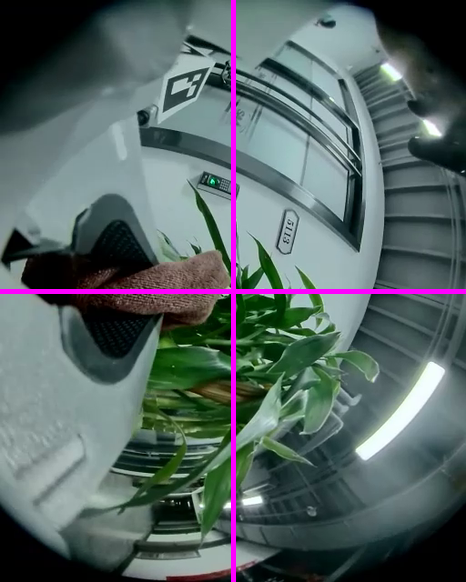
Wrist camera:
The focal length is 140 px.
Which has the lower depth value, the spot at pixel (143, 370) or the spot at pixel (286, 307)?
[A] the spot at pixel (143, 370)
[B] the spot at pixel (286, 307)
[A]

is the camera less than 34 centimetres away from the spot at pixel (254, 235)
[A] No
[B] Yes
[A]

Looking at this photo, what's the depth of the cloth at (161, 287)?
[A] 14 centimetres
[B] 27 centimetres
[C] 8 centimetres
[C]

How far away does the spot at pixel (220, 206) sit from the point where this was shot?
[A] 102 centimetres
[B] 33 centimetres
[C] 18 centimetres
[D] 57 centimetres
[D]

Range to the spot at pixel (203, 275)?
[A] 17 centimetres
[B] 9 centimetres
[B]

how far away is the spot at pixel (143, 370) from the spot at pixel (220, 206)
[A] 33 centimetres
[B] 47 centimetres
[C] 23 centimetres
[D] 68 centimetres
[D]

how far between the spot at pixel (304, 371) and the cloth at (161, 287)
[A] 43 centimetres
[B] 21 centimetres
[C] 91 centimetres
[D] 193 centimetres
[B]

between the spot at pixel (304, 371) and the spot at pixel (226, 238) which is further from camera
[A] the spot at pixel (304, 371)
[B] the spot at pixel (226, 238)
[B]

